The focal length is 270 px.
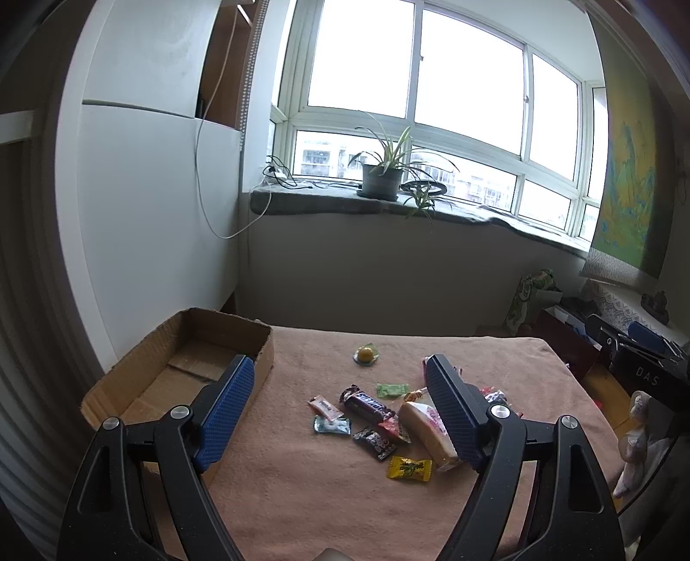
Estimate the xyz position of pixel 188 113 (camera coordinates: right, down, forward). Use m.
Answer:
(-0.298, -0.340, 0.375)

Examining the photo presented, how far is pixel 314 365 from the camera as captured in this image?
0.399 metres

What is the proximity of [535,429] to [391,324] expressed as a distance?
0.937 metres

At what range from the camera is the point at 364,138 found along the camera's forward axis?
1.403 meters

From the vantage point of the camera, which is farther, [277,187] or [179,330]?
[277,187]

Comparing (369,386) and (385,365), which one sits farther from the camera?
(385,365)

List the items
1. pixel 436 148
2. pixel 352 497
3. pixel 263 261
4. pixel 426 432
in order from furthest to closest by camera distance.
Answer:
pixel 436 148 → pixel 263 261 → pixel 426 432 → pixel 352 497

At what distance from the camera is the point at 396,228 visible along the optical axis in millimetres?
834

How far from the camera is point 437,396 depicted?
9.8 centimetres

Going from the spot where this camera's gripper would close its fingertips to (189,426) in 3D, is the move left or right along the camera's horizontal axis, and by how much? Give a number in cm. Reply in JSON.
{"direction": "left", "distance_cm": 4.9}

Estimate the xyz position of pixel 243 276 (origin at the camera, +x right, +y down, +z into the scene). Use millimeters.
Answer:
(-340, -37, 897)

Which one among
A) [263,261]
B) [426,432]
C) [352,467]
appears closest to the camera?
[352,467]

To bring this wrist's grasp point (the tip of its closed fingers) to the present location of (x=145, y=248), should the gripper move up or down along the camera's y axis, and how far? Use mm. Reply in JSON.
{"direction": "up", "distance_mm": 98}

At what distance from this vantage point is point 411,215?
0.811m

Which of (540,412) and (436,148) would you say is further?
(436,148)

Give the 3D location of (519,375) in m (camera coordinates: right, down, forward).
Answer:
(0.338, 0.167, 0.396)

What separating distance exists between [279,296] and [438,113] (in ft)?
4.774

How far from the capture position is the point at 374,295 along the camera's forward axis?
3.052 feet

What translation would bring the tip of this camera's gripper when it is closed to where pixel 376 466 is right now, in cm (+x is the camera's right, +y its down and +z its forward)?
(4.1, 16.7, 11.8)

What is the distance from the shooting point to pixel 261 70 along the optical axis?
65.5cm

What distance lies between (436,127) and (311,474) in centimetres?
177.0

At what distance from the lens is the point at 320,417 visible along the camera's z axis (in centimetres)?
30.9

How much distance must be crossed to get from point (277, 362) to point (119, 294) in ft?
0.892

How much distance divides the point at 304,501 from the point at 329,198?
0.767m

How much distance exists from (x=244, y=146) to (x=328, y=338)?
0.655 m

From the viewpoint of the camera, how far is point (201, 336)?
1.319ft

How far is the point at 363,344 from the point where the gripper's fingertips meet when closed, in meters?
0.341
